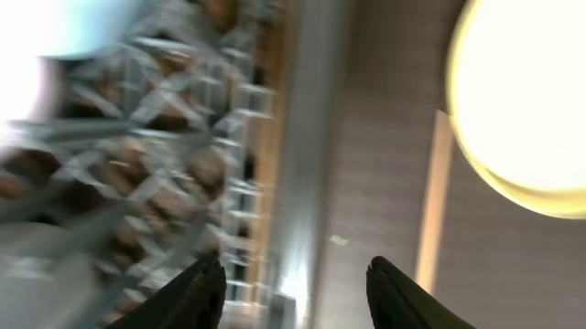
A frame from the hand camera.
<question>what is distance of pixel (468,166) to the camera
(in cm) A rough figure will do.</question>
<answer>I'd estimate 22 cm.</answer>
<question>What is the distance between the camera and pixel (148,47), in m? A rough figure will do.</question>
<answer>Estimated at 0.18 m.</answer>
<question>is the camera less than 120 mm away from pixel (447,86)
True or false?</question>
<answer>false</answer>
